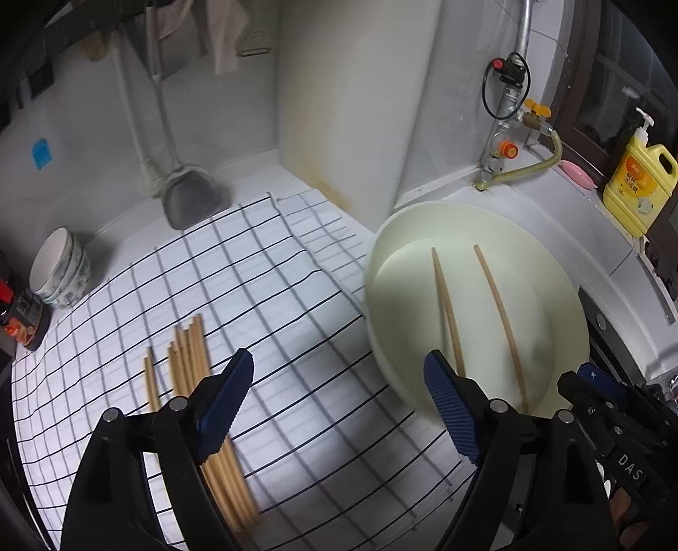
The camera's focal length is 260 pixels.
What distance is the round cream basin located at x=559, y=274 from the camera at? approx. 26 centimetres
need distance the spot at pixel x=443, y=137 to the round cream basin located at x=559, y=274 approx. 26 centimetres
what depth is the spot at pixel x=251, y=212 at approx. 36 centimetres
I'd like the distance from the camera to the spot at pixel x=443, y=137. approx. 33 centimetres
